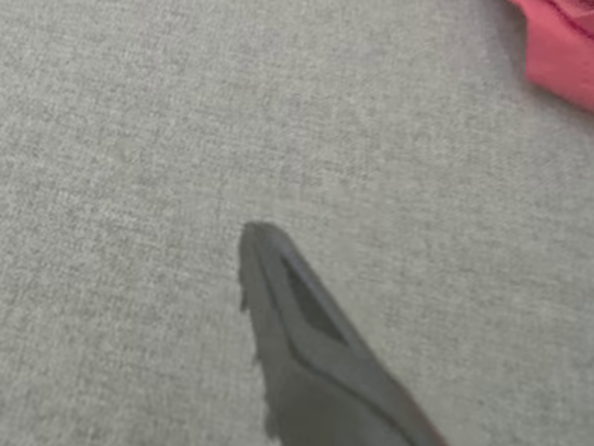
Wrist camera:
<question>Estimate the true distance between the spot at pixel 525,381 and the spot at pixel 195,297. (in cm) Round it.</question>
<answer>7 cm</answer>
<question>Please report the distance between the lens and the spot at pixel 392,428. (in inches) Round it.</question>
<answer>3 in</answer>
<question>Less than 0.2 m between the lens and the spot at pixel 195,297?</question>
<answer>yes</answer>
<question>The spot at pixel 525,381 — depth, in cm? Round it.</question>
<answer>16 cm</answer>
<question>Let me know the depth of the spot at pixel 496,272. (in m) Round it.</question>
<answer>0.17 m</answer>
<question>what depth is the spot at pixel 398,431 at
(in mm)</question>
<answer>77 mm</answer>
